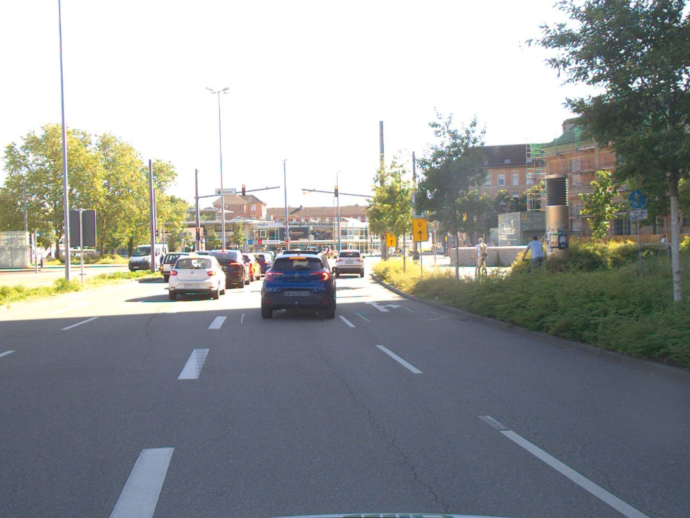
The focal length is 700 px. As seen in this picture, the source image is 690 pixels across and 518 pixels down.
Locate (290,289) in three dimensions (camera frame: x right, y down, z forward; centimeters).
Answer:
(-127, 67, 1628)

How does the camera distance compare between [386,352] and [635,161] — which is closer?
[635,161]

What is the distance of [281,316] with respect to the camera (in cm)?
1742

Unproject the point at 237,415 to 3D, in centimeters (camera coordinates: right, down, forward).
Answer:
(-106, 146, 689)

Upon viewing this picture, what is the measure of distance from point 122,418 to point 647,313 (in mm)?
7191

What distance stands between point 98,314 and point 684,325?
13977mm

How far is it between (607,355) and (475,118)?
458 inches

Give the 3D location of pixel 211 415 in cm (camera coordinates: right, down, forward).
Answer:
(-132, 146, 688)

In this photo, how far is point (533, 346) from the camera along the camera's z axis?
37.3 feet

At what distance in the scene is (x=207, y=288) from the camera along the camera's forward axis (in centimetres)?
2338

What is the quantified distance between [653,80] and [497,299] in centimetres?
667

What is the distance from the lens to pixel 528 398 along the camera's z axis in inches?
294

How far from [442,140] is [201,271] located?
895cm

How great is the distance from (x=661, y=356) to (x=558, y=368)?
4.70ft

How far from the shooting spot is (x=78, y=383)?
834 centimetres

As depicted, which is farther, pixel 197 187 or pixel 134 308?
pixel 197 187

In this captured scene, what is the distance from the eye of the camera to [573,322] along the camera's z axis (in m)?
11.5

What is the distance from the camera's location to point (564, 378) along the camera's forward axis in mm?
8559

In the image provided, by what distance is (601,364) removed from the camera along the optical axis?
32.1 feet

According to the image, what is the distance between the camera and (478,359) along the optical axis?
10192mm

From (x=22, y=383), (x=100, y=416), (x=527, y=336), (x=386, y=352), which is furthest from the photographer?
(x=527, y=336)

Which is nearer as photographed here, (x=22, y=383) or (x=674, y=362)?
(x=22, y=383)

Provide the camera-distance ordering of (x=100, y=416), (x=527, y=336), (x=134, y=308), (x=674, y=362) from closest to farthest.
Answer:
(x=100, y=416) < (x=674, y=362) < (x=527, y=336) < (x=134, y=308)
